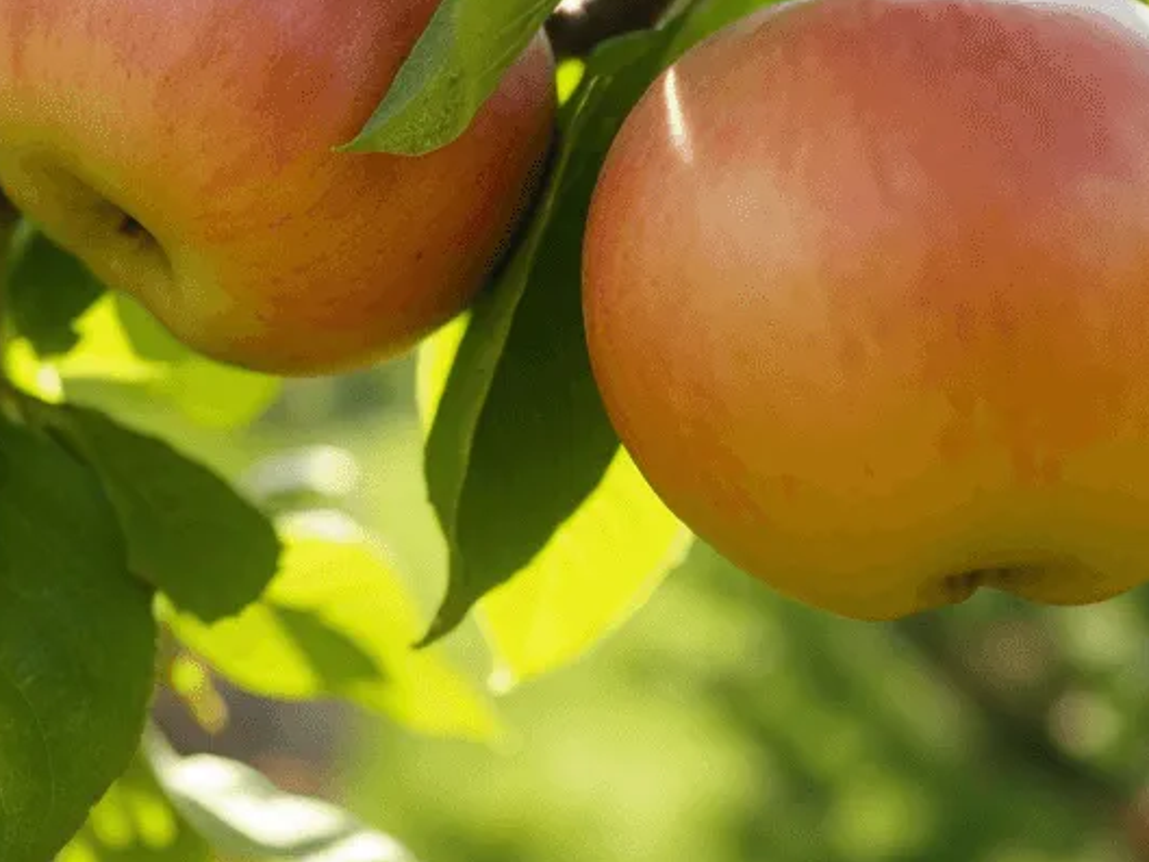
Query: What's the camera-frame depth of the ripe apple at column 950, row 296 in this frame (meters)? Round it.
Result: 0.31 meters
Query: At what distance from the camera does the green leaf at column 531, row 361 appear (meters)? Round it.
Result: 0.37 meters
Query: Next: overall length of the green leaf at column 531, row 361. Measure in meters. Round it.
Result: 0.07 meters
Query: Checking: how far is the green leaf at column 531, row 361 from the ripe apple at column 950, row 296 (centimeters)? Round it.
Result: 7 centimeters
